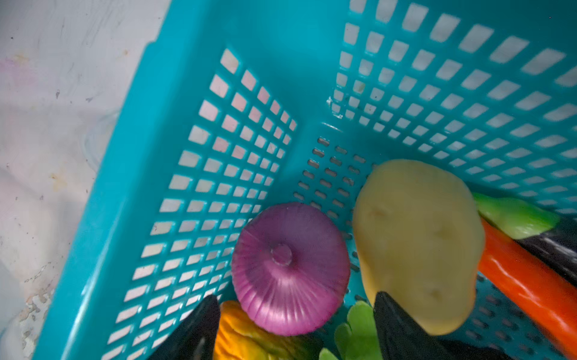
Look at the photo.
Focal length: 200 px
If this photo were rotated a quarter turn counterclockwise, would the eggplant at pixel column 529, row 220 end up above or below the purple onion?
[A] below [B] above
B

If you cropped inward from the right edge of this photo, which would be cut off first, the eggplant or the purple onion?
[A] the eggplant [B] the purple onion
A

